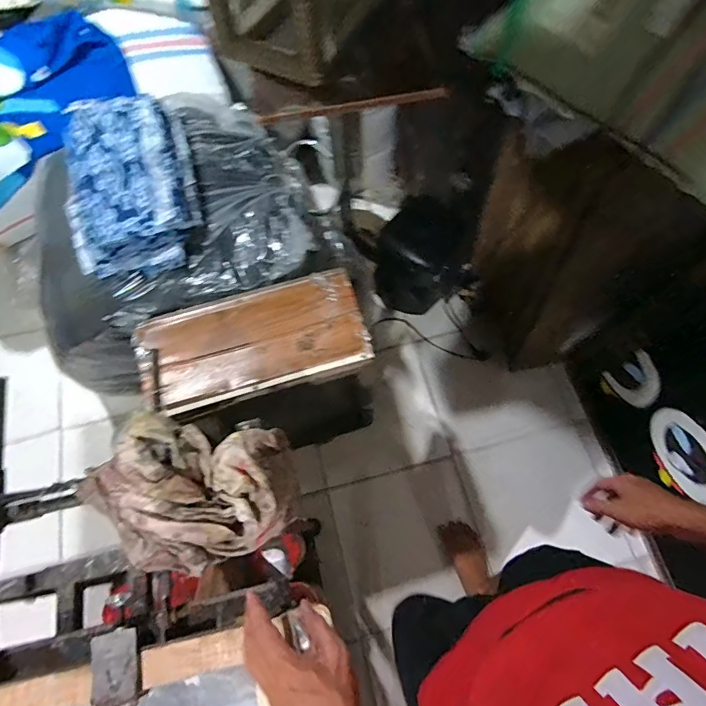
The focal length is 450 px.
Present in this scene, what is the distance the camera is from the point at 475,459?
1.415 metres

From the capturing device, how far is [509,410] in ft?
4.732

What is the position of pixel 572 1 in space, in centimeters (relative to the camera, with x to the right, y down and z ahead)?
(31.8, -51.0, 65.0)

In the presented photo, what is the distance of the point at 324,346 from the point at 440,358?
70.3 centimetres

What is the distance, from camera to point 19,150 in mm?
1191

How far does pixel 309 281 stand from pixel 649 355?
898 mm

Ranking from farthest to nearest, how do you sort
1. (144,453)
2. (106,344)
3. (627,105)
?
(106,344) → (627,105) → (144,453)

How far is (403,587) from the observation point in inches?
50.63

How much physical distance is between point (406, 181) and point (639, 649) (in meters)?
1.658

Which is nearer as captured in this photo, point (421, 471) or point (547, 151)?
point (547, 151)

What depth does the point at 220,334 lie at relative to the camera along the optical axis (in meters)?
0.949

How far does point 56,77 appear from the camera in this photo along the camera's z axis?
1.209m

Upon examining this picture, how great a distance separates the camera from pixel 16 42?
4.204ft

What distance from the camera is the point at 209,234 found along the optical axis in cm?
101.7

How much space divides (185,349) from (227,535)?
17.25 inches

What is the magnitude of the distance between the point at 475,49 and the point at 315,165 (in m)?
0.999

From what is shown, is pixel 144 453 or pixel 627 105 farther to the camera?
pixel 627 105

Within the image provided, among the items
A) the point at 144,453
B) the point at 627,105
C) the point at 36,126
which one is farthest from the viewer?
the point at 36,126

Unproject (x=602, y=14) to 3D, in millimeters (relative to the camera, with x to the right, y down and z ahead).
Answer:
(345, -468, 619)

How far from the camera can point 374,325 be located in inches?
61.80

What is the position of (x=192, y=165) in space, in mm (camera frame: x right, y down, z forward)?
(-371, -432, 1035)

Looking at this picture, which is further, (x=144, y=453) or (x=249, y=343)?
(x=249, y=343)

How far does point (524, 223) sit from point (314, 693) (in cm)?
114.7
